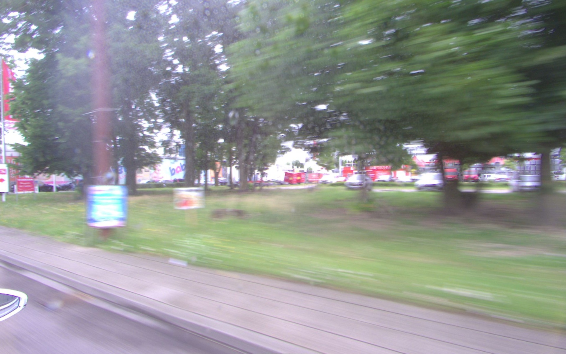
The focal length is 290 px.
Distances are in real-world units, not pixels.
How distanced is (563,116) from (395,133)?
3.05 meters

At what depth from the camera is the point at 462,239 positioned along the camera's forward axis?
6.56m

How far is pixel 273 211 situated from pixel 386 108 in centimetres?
576

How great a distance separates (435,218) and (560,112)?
462cm

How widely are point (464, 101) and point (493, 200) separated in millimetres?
12712

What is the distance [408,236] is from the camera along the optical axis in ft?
23.1

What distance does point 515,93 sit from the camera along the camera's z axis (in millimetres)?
4904

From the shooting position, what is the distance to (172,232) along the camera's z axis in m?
6.72

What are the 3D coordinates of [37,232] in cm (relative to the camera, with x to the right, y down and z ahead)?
(-672, 132, 792)

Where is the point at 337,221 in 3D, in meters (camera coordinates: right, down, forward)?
(1.67, 1.14, 8.86)

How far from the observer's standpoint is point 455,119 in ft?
20.2

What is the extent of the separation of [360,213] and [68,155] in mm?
20242

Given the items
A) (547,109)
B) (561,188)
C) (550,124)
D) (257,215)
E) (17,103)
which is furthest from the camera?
(17,103)

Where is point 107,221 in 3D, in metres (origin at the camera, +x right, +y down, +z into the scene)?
(-3.80, 0.82, 6.26)

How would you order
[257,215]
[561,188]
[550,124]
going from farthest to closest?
1. [257,215]
2. [561,188]
3. [550,124]

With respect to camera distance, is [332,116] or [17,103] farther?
[17,103]

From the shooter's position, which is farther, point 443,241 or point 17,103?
point 17,103

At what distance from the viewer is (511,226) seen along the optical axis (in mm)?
8313

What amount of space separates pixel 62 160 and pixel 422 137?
22.0m

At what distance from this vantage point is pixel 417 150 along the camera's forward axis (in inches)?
511

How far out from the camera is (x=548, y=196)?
6.87m

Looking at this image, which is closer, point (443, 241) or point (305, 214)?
point (443, 241)

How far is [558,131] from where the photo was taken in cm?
642
